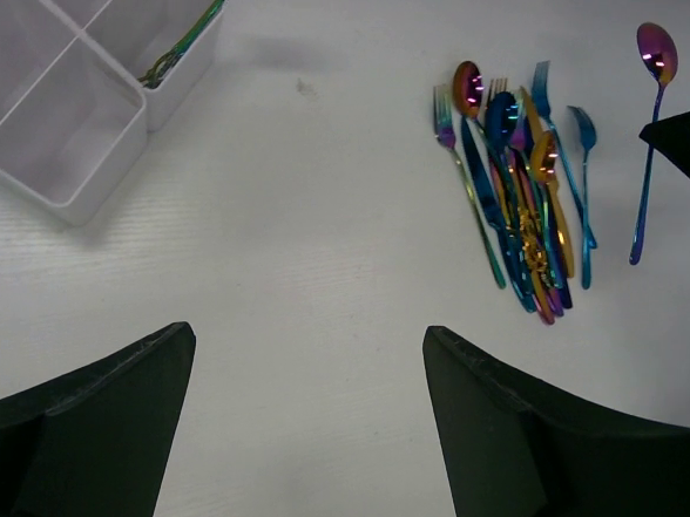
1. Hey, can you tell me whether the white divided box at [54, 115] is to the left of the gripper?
Yes
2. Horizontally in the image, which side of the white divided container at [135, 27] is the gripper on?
Right
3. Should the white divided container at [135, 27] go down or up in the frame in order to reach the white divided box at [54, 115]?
Down
